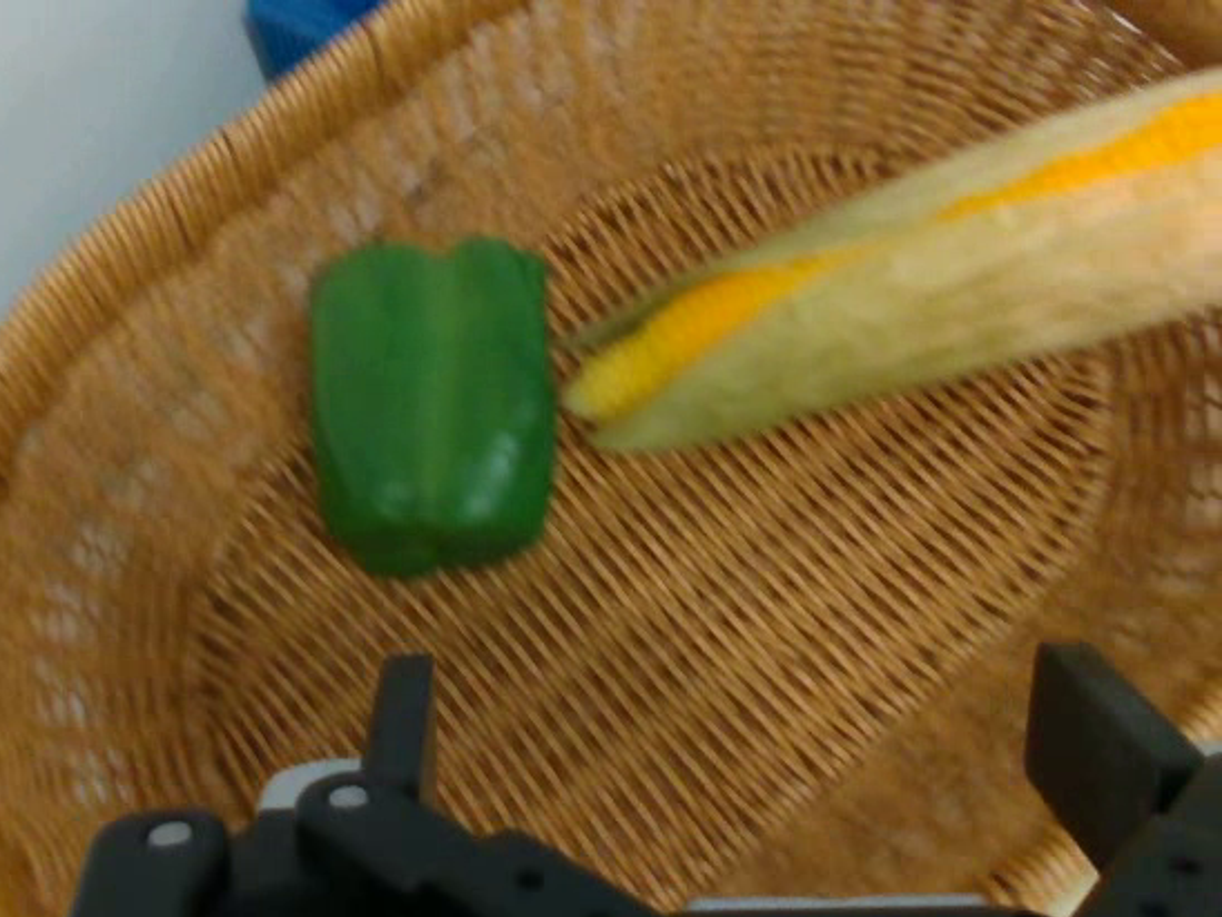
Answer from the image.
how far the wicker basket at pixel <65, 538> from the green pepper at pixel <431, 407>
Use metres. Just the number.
0.10
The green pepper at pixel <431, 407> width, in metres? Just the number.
0.06
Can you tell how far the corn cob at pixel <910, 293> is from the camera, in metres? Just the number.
0.31
